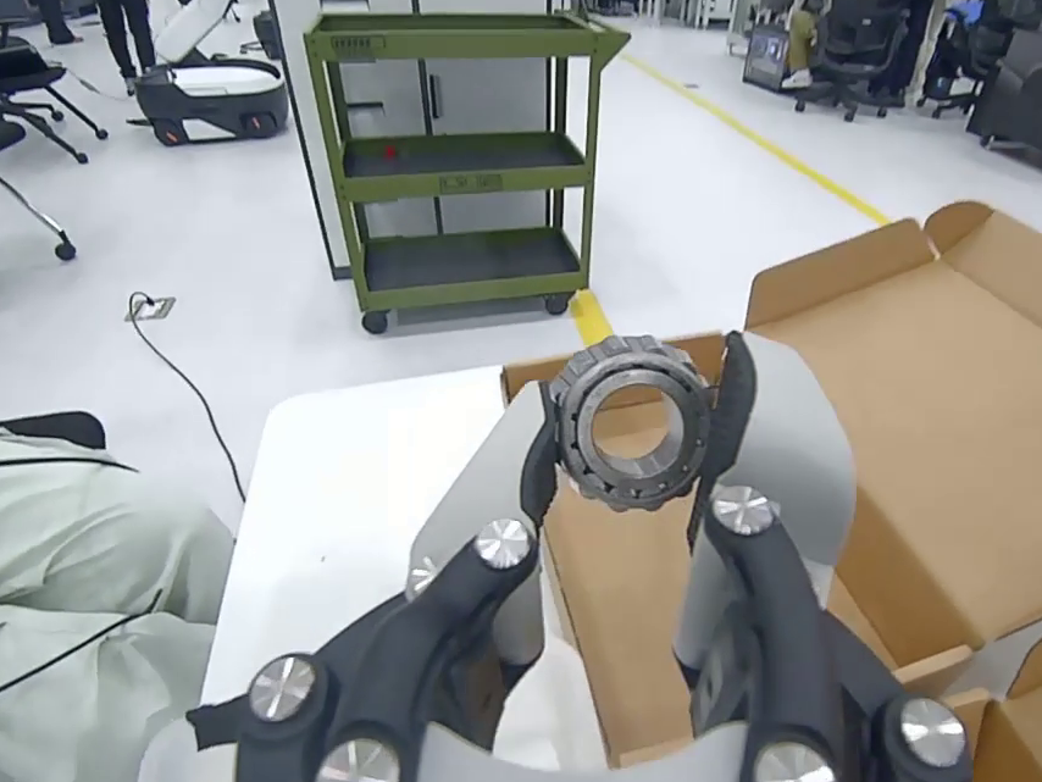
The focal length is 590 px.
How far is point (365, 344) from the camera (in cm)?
163.4
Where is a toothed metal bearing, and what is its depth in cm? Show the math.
Location: (614, 366)
Edges: (630, 338), (630, 508)
Size in the image = 508 - 338 = 170 px
Actual size: about 3.6 cm
Depth = focal length * actual size / size in the image = 590 * 3.6 / 170 = 12.5 cm
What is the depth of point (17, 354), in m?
1.554
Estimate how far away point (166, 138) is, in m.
2.847
